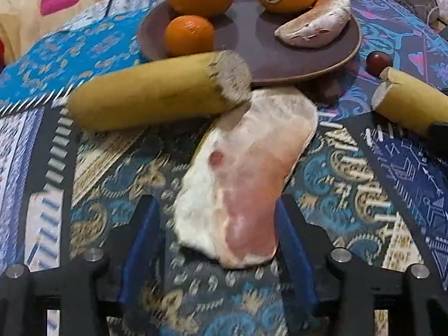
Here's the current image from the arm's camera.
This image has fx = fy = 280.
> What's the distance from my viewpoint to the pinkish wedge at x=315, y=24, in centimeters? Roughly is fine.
~20 centimeters
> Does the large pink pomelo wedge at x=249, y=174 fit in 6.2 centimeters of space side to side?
yep
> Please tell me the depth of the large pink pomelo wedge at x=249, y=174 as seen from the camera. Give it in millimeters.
~132 millimeters
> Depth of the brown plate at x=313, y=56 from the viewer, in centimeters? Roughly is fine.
~20 centimeters
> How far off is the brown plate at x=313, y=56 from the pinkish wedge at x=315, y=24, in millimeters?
~26 millimeters
